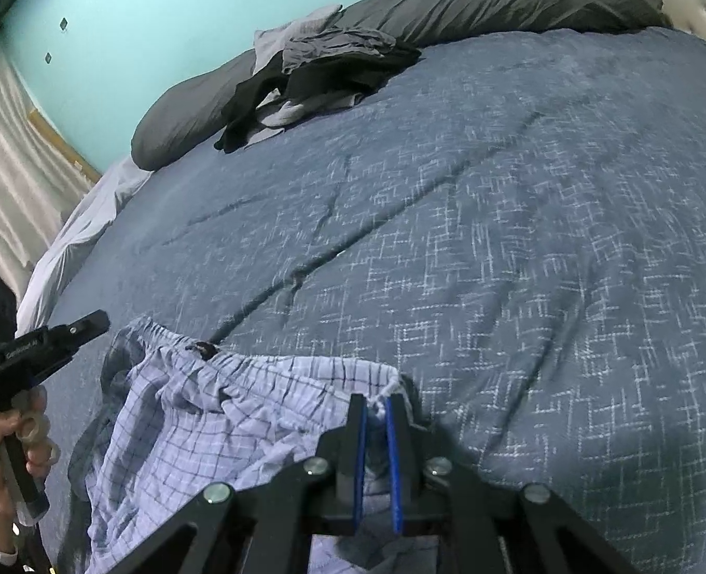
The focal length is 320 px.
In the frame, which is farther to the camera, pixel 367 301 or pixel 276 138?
pixel 276 138

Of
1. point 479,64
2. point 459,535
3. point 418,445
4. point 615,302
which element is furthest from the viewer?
point 479,64

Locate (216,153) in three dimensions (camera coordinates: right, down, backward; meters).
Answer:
(-0.330, -0.328, -0.672)

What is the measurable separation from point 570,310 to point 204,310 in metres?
0.269

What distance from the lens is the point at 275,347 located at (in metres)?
0.196

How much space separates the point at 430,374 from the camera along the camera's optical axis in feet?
0.466

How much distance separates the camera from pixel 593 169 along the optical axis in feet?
0.562

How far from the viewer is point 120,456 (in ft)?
0.551

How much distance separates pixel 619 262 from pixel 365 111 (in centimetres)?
39.5

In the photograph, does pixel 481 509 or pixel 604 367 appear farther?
pixel 604 367

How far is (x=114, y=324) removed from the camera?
1.167 ft

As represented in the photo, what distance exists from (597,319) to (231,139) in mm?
664

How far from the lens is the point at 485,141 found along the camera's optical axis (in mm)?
239

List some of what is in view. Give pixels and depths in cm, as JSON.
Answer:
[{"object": "bed", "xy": [556, 225], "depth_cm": 16.0}]

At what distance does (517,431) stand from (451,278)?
89 millimetres

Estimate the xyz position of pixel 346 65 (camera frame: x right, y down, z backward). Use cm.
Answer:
(-1.7, -38.1, -44.9)

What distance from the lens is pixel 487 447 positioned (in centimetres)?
11.0

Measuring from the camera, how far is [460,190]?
212 mm
